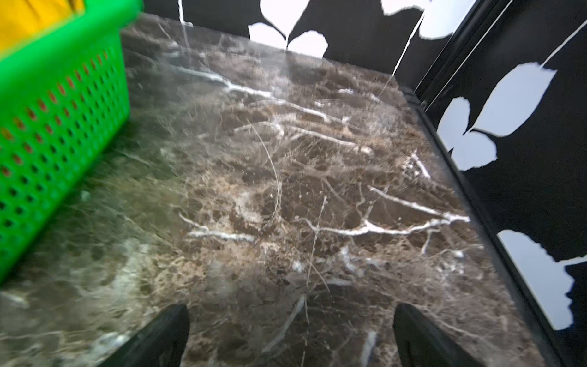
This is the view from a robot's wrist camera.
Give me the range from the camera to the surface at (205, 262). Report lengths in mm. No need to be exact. Maybe 148 mm.
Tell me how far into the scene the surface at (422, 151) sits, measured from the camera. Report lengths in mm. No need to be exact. The surface at (422, 151) sits about 288 mm away.
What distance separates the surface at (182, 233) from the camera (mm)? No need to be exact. About 156 mm from the camera.
